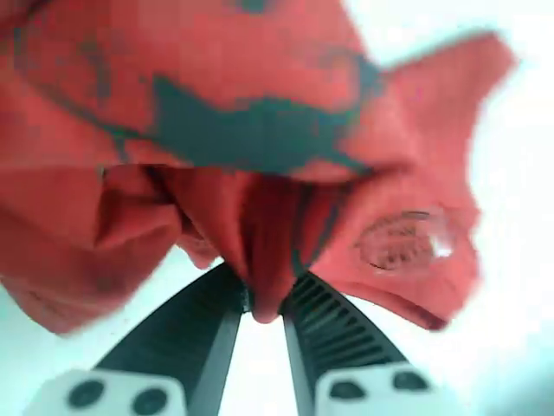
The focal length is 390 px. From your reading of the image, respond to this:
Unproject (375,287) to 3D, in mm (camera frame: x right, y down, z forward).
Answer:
(39, 34, 169)

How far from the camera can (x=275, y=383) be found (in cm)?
17.8

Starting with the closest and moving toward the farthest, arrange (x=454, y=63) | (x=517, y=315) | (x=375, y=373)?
(x=375, y=373)
(x=454, y=63)
(x=517, y=315)

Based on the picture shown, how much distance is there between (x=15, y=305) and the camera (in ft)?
0.536

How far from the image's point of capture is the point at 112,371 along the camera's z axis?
7.9cm

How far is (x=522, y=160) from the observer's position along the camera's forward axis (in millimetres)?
170

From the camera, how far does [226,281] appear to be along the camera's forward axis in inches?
4.61

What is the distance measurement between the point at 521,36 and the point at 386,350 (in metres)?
0.147

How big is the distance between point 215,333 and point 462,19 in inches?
5.99

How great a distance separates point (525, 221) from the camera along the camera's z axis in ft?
0.575

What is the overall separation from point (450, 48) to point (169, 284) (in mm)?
150

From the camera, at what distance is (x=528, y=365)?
0.188 metres

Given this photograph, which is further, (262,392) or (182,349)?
(262,392)

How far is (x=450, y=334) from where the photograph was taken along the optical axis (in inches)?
7.16

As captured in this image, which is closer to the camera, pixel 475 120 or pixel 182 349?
pixel 182 349

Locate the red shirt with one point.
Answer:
(242, 130)

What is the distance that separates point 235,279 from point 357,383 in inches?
2.12

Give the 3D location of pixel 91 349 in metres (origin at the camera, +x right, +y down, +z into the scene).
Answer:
(-0.084, 0.061, 0.169)
